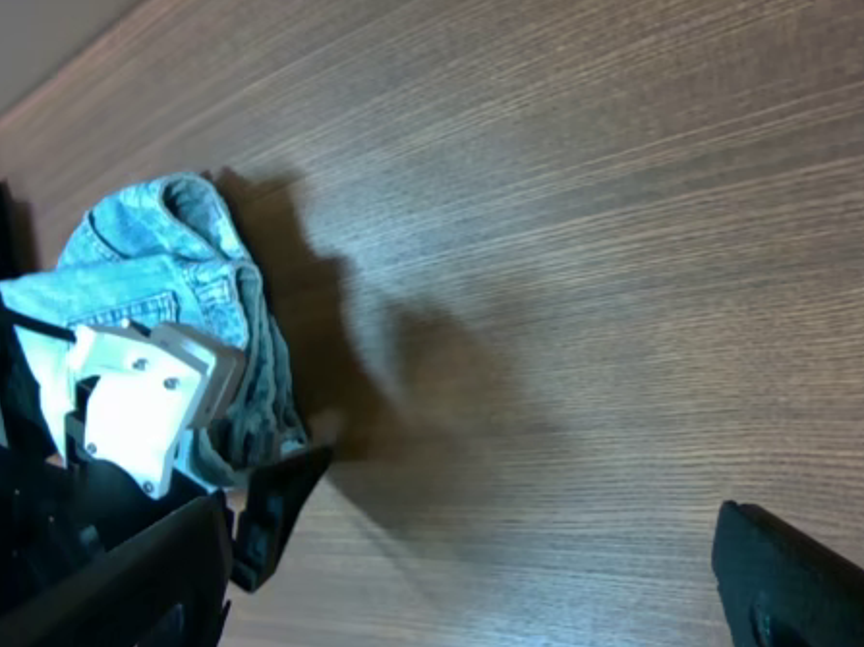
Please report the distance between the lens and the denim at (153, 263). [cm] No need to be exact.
37
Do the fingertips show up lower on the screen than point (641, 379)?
yes
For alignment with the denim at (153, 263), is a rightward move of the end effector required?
no
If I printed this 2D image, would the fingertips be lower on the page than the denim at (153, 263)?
yes
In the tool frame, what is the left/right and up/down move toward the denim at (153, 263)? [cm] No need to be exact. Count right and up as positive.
[-20, -6]
